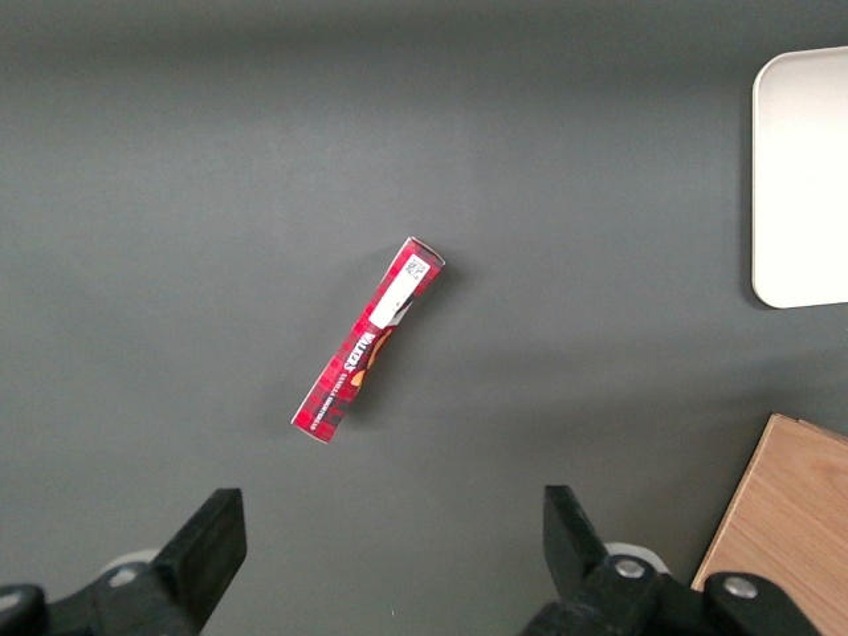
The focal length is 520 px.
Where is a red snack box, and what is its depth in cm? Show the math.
Pixel: (369, 339)
Endpoints: (307, 432), (429, 246)
Size in the image = √((429 − 307)² + (432 − 246)²) = 222 px
Physical size ≈ 21.8 cm
Distance = focal length × physical size ÷ size in the image = 520 × 21.8 ÷ 222 = 51.1 cm
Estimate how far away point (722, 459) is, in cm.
59.0
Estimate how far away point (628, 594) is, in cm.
8.9
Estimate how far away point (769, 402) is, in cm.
58.1
